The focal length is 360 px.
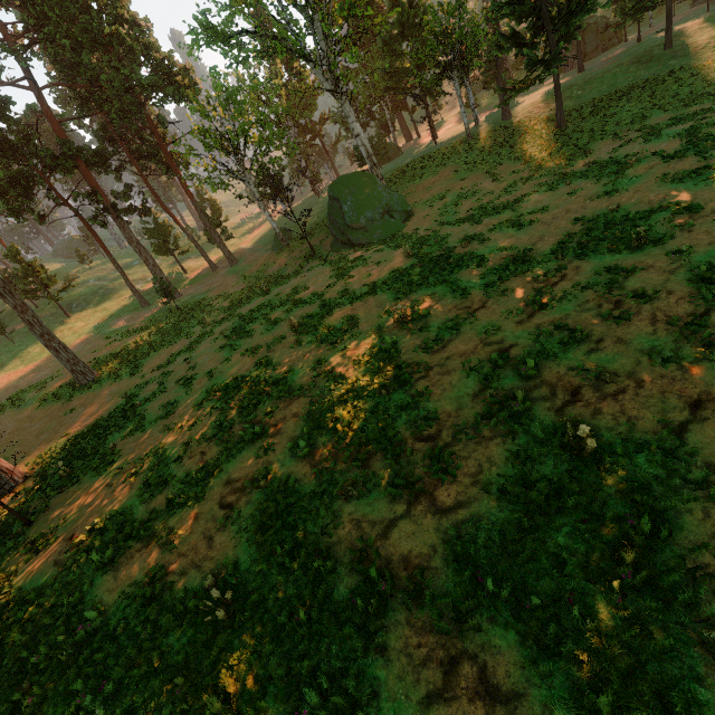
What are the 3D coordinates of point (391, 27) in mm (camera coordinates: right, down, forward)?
(3634, -35206, 38125)

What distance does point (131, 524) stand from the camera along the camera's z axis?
1122 cm

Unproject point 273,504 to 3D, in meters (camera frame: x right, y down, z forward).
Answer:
(-2.23, 3.89, 9.46)

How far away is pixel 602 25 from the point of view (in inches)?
1550

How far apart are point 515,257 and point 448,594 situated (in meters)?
14.4

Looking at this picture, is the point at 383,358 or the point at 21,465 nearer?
the point at 383,358

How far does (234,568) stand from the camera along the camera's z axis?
27.6 feet

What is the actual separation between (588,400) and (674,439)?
176cm

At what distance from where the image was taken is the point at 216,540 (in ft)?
30.8

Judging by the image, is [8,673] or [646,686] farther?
[8,673]

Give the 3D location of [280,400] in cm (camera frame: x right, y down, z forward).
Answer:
(-295, 166, 1377)

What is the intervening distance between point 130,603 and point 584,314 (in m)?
14.8

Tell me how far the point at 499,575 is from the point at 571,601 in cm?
106

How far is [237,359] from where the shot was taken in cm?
1884

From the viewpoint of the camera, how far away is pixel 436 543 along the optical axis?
280 inches

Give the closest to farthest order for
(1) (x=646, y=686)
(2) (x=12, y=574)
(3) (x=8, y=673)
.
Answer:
(1) (x=646, y=686) < (3) (x=8, y=673) < (2) (x=12, y=574)

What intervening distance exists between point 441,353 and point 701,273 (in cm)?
763

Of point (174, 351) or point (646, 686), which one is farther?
point (174, 351)

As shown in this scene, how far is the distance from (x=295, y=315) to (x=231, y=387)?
6311mm

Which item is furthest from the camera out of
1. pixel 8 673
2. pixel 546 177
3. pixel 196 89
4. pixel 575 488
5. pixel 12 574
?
pixel 196 89

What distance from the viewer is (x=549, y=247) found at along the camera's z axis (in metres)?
16.1

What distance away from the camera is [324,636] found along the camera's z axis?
6.53 metres

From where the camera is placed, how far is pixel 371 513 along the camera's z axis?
27.0 ft
